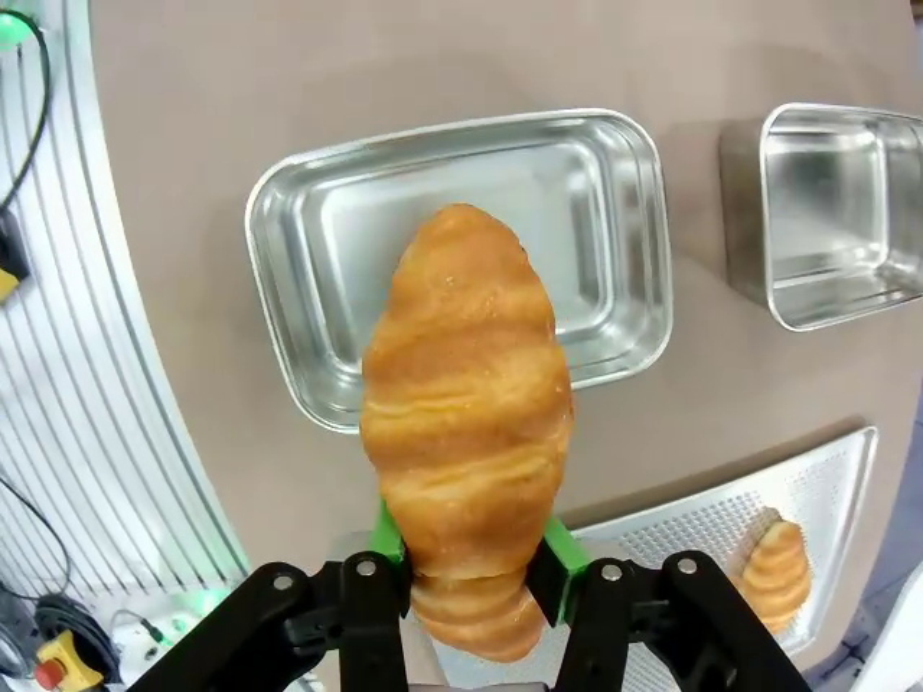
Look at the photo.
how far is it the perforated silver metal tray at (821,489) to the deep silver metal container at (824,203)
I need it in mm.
246mm
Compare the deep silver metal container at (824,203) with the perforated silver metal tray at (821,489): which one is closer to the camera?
the deep silver metal container
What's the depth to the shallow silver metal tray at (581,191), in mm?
267mm
